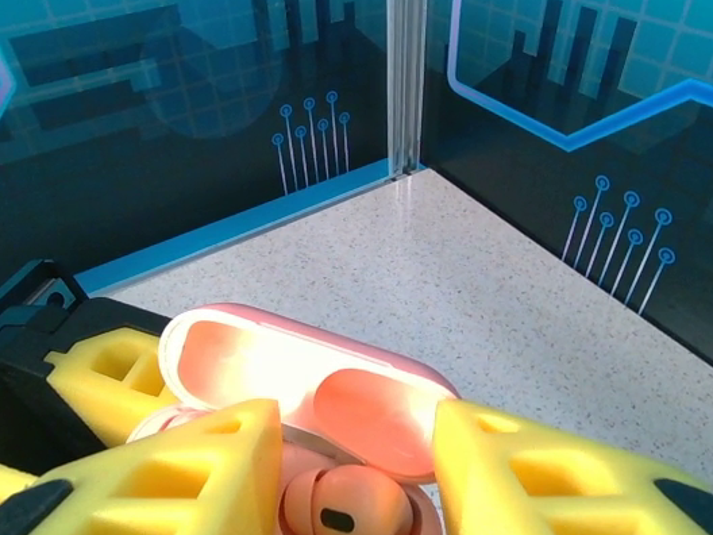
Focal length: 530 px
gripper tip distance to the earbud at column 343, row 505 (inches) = 0.5
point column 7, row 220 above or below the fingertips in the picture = above
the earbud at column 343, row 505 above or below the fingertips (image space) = below
